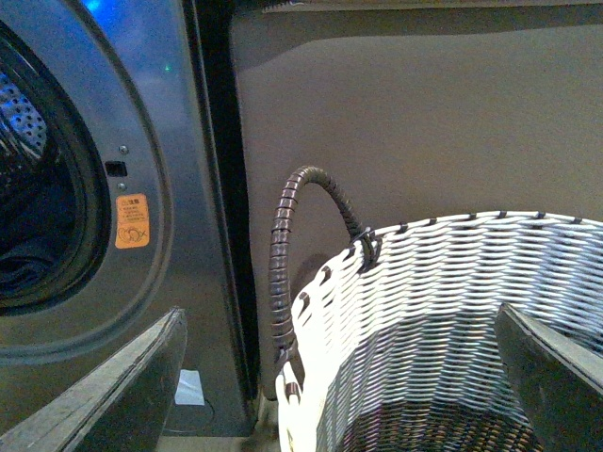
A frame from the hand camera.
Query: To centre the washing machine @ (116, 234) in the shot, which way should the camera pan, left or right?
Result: left
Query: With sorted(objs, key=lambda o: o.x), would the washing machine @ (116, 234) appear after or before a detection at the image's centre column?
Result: before
